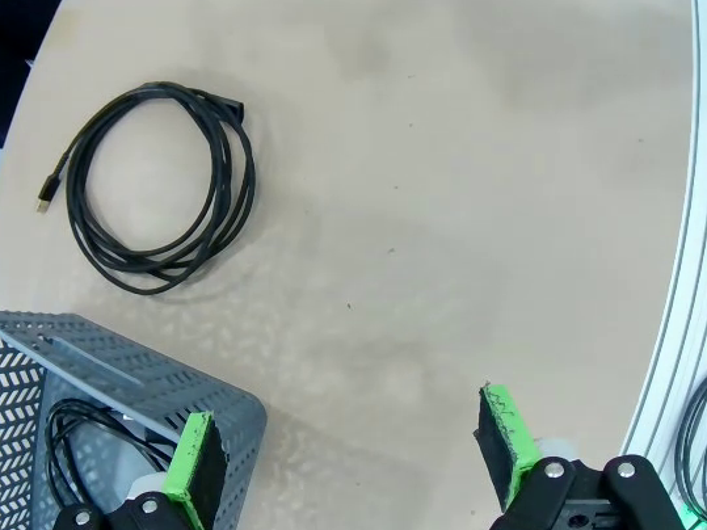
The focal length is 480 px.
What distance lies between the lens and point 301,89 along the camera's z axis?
12.83 inches

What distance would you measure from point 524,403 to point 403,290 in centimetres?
11.6

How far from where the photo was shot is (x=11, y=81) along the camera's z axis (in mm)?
555

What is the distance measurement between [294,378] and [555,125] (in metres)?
0.26

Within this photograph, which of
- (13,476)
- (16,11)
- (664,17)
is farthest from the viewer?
(16,11)

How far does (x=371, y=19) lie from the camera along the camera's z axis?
321 mm

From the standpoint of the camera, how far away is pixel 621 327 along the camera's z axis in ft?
0.97

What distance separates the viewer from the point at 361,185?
0.32 metres

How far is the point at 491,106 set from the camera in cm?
31.0

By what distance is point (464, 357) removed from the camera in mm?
309

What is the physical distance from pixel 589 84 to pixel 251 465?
367 millimetres

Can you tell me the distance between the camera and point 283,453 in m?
0.32

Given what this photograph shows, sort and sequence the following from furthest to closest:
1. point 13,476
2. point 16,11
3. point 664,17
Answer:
point 16,11, point 13,476, point 664,17

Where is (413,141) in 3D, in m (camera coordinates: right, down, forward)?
(0.041, -0.085, 0.316)

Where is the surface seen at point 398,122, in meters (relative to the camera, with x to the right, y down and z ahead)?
(0.031, -0.098, 0.317)

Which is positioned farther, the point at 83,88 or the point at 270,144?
the point at 83,88

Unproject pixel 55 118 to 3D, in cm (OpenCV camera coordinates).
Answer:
(-26.6, -13.1, 35.3)

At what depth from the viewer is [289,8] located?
0.33 meters

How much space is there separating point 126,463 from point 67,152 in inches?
10.41

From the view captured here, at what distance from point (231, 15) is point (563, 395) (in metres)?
0.38

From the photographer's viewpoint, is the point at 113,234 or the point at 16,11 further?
the point at 16,11

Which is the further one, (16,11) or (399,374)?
(16,11)

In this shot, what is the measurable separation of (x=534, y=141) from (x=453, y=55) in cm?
8.4
